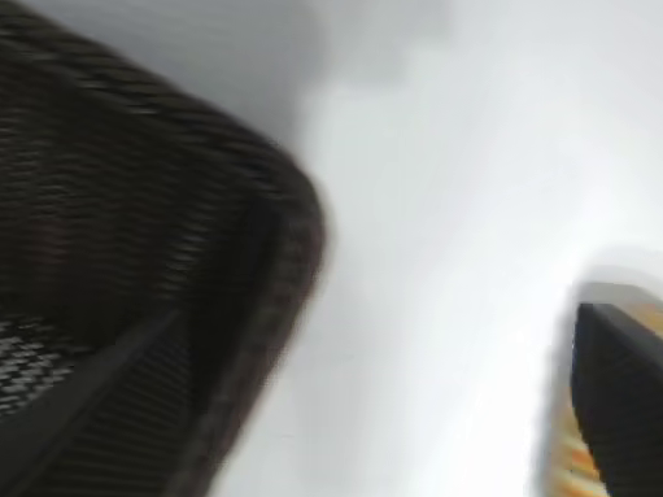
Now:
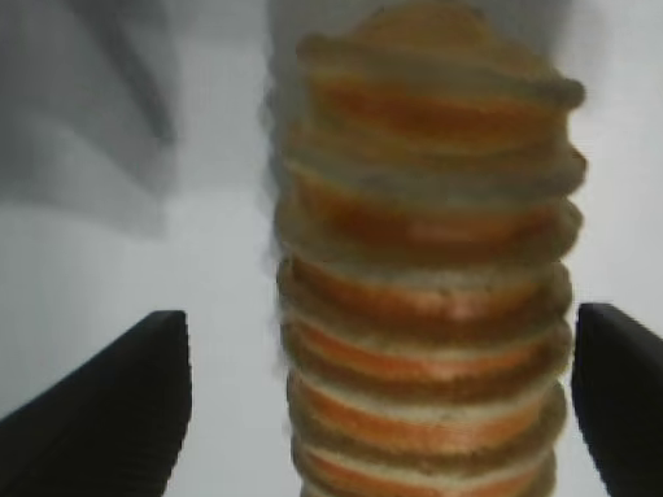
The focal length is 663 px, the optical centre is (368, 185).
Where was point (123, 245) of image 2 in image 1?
[322, 383]
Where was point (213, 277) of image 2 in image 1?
[360, 401]
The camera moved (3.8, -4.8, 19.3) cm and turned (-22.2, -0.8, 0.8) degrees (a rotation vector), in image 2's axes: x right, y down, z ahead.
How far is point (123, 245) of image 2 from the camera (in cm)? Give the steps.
Match in image 1: (322, 383)
Lens distortion: small
Without the rotation = (322, 383) rotated by (22.2, 0.8, -0.8) degrees = (334, 121)
Disparity in x = 334 - 123 = 211 px
Pixels from centre = 334 - 368 = -34 px
Depth = (focal length × move right - pixels from centre × move ahead) / disparity = (663 × 3.8 - (-34) × 19.3) / 211 = (2519.4 - (-656.2)) / 211 = 3175.6 / 211 = 15.1 cm
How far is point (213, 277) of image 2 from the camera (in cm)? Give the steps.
Match in image 1: (360, 401)
Lens distortion: small
Without the rotation = (360, 401) rotated by (22.2, 0.8, -0.8) degrees = (371, 137)
Disparity in x = 371 - 213 = 158 px
Pixels from centre = 371 - 368 = 3 px
Depth = (focal length × move right - pixels from centre × move ahead) / disparity = (663 × 3.8 - 3 × 19.3) / 158 = (2519.4 - 57.9) / 158 = 2461.5 / 158 = 15.6 cm
